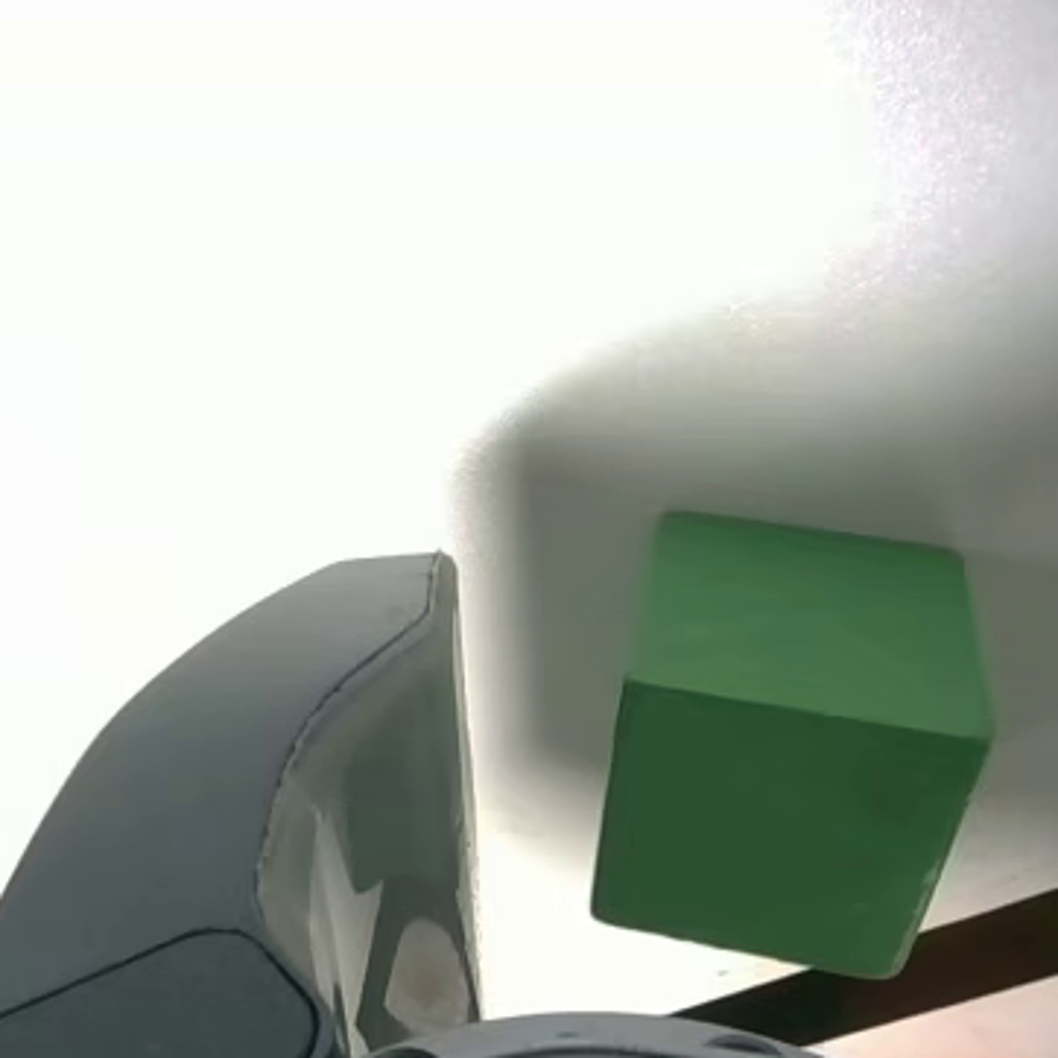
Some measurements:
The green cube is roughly four centimetres across.
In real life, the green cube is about five centimetres long.
